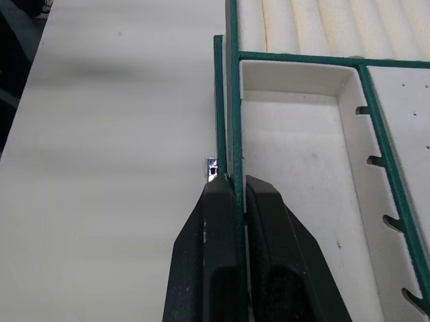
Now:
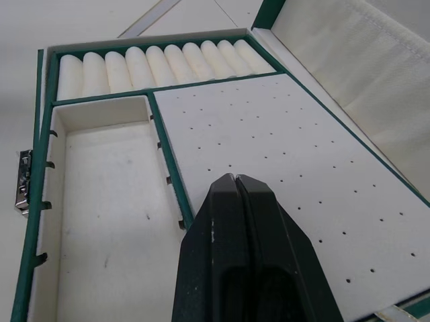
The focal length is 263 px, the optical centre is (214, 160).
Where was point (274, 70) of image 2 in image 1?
out of view
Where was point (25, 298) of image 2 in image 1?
on the gripper
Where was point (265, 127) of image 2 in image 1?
out of view
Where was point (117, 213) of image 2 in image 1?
hidden
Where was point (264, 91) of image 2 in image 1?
out of view
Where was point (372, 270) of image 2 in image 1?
out of view
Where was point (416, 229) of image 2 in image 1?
out of view
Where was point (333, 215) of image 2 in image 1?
out of view
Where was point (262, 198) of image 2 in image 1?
on the gripper
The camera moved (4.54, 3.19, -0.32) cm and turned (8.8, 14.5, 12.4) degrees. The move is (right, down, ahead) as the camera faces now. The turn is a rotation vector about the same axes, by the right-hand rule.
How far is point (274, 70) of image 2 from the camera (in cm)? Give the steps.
Match in image 1: out of view, so can't triangulate
Depth by eye ≈ 16.9 cm
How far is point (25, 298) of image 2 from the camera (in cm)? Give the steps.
Match in image 1: it moves with the camera, so can't triangulate
Depth by eye ≈ 7.6 cm
